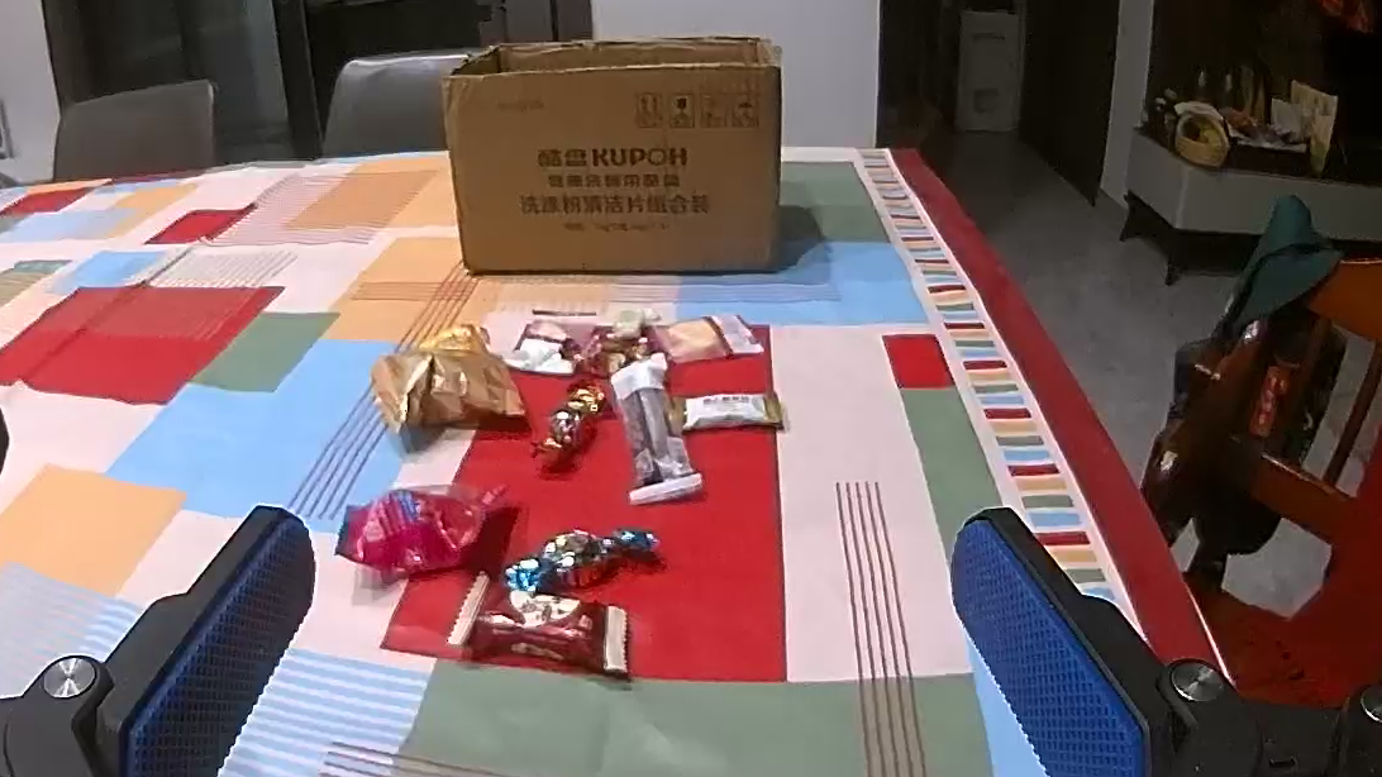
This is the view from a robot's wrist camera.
Operator: If the robot exchanged the positions of the pink packet seen at (x=420, y=532) and the long dark bar, would the pink packet seen at (x=420, y=532) appear on the left or right of the long dark bar?
Robot: right
Operator: From this camera angle, which side of the pink packet seen at (x=420, y=532) should you search to find the long dark bar: right or left?
Robot: right
Operator: A person stands in front of the camera, facing it. Which of their hands, left or right, is farther from the gold packet seen at (x=452, y=380)?
Robot: left
